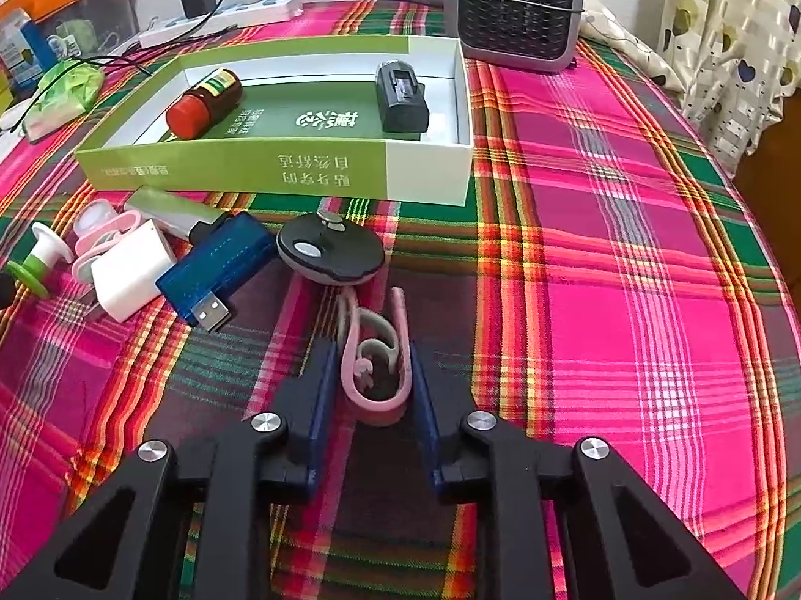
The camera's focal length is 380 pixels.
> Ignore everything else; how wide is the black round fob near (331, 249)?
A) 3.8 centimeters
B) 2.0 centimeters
A) 3.8 centimeters
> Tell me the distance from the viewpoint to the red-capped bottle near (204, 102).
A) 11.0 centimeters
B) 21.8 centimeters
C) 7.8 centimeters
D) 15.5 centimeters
B) 21.8 centimeters
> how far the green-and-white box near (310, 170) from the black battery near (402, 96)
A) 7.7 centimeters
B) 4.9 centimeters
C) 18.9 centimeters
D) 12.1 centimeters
A) 7.7 centimeters
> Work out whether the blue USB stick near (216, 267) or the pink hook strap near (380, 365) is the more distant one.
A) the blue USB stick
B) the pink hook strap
A) the blue USB stick
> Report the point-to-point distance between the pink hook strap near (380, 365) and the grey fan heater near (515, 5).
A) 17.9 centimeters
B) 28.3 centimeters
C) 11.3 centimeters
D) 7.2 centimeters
B) 28.3 centimeters
